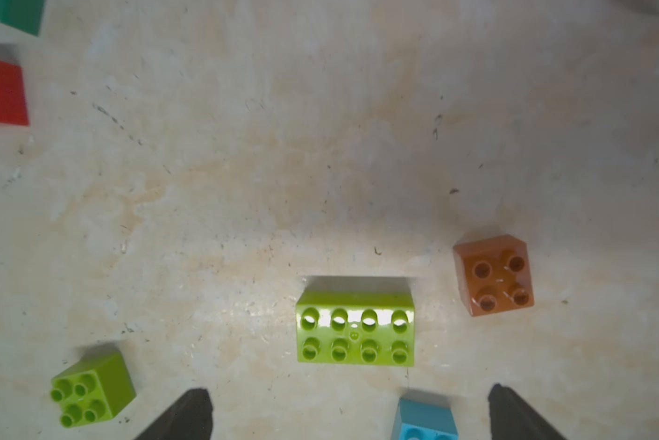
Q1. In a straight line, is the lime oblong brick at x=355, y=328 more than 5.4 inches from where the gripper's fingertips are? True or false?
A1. False.

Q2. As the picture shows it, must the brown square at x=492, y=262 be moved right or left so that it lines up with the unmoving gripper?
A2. Left.

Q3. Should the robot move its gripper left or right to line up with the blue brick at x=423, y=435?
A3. Right.

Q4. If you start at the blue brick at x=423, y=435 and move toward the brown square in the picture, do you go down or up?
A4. Up.

